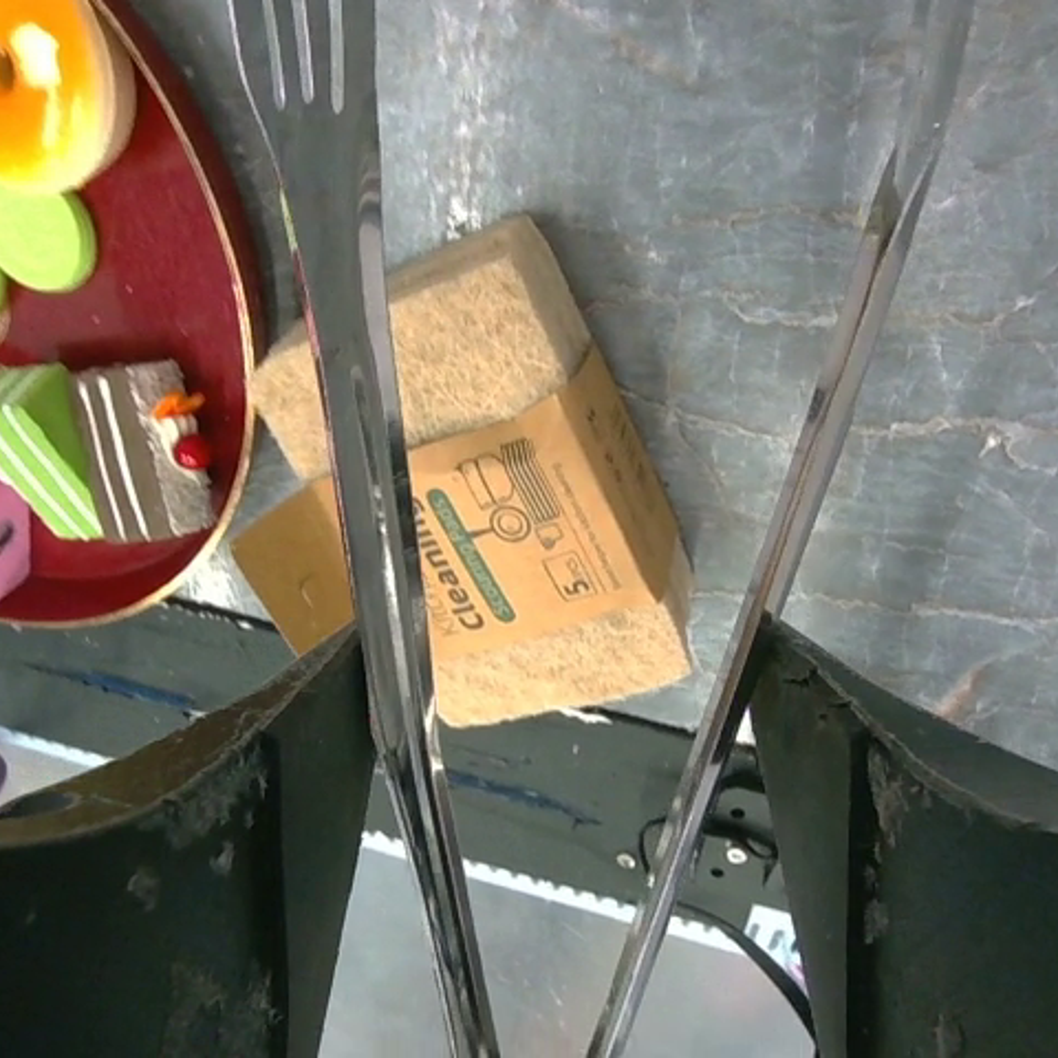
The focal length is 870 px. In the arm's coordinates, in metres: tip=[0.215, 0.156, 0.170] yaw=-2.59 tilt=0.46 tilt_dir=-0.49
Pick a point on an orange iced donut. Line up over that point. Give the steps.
Orange iced donut: pixel (23, 82)
Going straight down, the gripper lands at: (681, 361)
Error right in the image ≈ -0.194 m
Error up in the image ≈ 0.084 m
Image right, in the arm's axes = (cos(yaw), sin(yaw)) = (cos(-2.59), sin(-2.59)) = (-0.852, -0.524)
Image up, in the arm's axes = (-sin(yaw), cos(yaw)) = (0.524, -0.852)
Move = error right × image right + error up × image up = -0.194 × (-0.852, -0.524) + 0.084 × (0.524, -0.852) = (0.209, 0.030) m
Target = tip + move = (0.215, 0.156) + (0.209, 0.030) = (0.424, 0.186) m
Distance to move = √(0.209² + 0.030²) = 0.211 m
Lined up already (within 0.02 m)? 0.211 ≥ 0.02, so no
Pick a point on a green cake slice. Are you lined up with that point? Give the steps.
Green cake slice: pixel (18, 413)
Going straight down, the gripper lands at: (681, 361)
Error right in the image ≈ -0.229 m
Error up in the image ≈ -0.020 m
Image right, in the arm's axes = (cos(yaw), sin(yaw)) = (cos(-2.59), sin(-2.59)) = (-0.852, -0.524)
Image up, in the arm's axes = (-sin(yaw), cos(yaw)) = (0.524, -0.852)
Move = error right × image right + error up × image up = -0.229 × (-0.852, -0.524) + (-0.020) × (0.524, -0.852) = (0.185, 0.137) m
Target = tip + move = (0.215, 0.156) + (0.185, 0.137) = (0.400, 0.293) m
Distance to move = √(0.185² + 0.137²) = 0.230 m
Lined up (within 0.02 m)? 0.230 ≥ 0.02, so no
